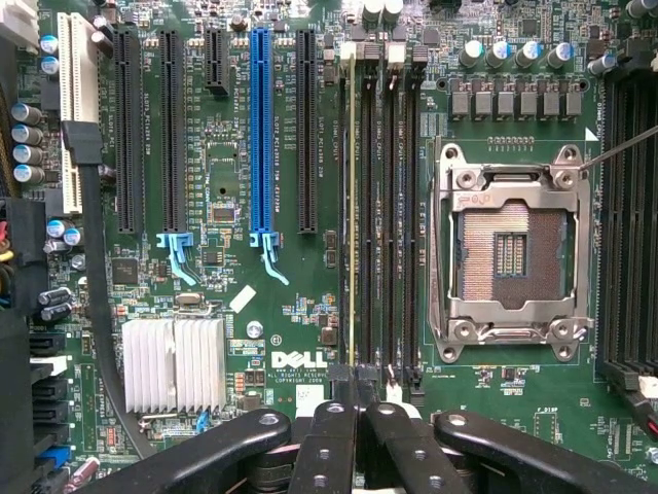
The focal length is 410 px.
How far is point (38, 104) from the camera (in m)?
0.190
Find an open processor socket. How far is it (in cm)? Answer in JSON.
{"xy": [512, 252], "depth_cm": 19.3}
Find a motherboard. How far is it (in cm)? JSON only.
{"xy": [222, 165], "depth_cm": 19.3}
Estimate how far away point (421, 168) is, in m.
0.193
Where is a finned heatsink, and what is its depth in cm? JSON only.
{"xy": [173, 362], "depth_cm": 18.9}
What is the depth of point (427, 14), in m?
0.190
